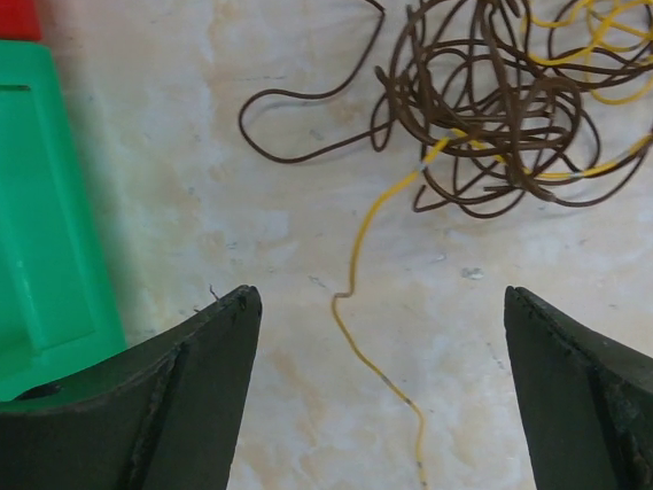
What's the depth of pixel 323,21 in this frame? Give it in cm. 19.4 cm
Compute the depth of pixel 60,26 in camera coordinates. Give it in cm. 21.2 cm
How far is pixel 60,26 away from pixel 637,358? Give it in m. 0.235 m
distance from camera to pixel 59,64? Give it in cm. 21.5 cm
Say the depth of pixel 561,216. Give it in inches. 7.6 in
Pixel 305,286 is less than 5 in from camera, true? No
